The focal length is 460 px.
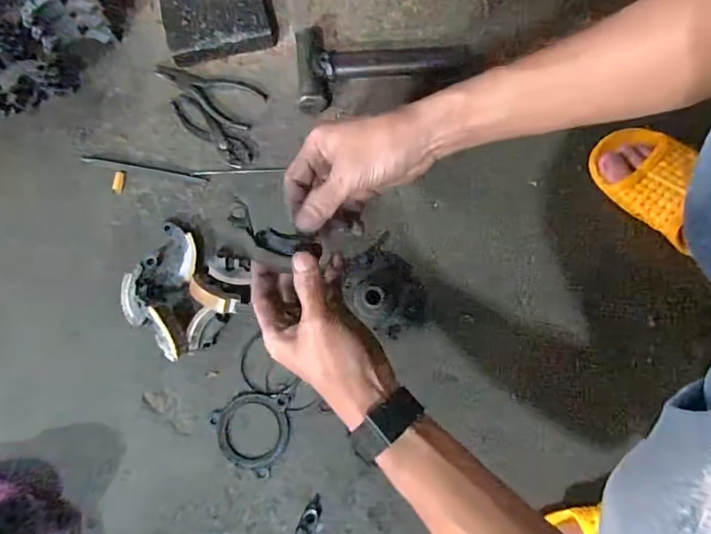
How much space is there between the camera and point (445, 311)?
49.3 centimetres

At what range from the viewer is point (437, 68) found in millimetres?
549

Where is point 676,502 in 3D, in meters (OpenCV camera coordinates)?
(0.095, 0.070, 0.136)

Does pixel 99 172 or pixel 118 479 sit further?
pixel 99 172

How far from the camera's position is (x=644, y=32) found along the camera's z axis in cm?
28.9

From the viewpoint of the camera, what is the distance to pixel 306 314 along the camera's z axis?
1.042 feet

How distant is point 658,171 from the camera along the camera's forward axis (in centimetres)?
48.0

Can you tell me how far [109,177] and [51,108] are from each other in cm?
11.6

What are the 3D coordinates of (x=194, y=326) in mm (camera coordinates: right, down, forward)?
(-170, 63, 482)

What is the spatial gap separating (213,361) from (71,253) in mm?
217

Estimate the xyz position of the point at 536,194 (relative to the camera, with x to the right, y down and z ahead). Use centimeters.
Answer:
(20.5, -8.2, 51.8)

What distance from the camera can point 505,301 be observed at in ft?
1.634

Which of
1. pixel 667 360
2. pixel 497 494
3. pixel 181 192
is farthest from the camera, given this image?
pixel 181 192

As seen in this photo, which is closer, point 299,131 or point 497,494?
point 497,494

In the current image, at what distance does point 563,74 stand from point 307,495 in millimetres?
430

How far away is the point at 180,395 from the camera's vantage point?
1.605 feet

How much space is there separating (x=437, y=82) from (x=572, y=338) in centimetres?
33.6

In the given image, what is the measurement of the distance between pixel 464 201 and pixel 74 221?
0.453 metres

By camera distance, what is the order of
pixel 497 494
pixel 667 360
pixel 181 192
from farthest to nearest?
pixel 181 192
pixel 667 360
pixel 497 494

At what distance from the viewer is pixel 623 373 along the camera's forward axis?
1.515 feet

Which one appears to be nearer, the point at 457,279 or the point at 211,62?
the point at 457,279

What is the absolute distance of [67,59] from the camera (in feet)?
1.863

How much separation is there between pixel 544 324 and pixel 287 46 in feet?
1.476
